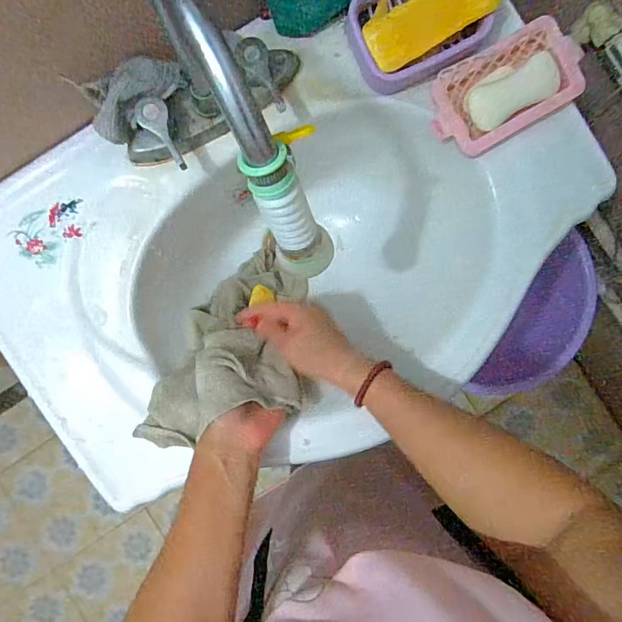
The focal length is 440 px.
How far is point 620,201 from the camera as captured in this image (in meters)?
0.71

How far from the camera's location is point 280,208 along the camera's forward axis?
255 mm

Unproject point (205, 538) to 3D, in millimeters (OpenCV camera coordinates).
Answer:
(-81, 174, 339)

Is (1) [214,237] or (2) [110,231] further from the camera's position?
(1) [214,237]

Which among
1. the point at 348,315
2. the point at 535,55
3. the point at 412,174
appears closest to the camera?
the point at 535,55

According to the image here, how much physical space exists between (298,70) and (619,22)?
409 millimetres

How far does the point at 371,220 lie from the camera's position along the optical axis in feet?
1.82

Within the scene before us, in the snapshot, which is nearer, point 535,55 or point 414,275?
point 535,55

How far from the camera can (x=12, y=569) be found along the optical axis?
3.867 feet

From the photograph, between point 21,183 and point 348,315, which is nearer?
point 21,183

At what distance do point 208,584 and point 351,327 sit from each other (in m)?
0.35

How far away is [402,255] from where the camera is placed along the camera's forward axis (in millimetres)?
542

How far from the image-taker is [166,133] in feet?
1.24

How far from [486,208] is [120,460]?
0.45 meters

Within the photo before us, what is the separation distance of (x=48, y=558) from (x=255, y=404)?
3.865ft

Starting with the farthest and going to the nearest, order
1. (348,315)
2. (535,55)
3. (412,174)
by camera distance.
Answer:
(348,315) > (412,174) > (535,55)

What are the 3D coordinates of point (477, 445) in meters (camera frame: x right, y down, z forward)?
(0.134, 0.107, 0.355)

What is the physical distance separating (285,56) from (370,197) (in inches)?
7.56

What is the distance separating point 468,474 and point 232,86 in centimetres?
32.2

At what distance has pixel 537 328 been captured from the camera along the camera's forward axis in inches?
36.20

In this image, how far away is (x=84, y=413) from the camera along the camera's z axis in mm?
432

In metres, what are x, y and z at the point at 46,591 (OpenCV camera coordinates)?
(-0.703, 0.745, 1.174)

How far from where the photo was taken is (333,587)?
317 millimetres
